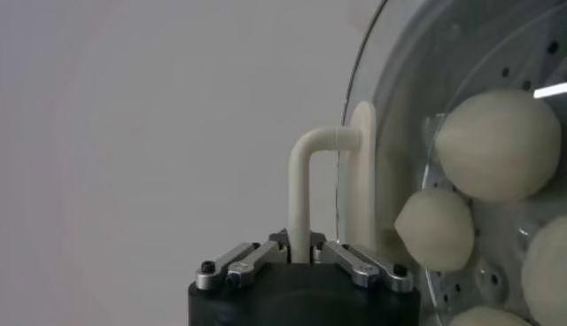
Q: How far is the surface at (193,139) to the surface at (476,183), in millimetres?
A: about 427 mm
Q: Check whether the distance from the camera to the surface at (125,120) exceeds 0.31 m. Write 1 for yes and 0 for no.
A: 1
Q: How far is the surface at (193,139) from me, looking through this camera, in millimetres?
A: about 514 mm
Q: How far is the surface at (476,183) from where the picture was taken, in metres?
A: about 0.225 m
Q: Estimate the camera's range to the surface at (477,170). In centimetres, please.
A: about 20.6 cm
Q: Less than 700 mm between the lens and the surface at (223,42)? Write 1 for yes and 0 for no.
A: 1
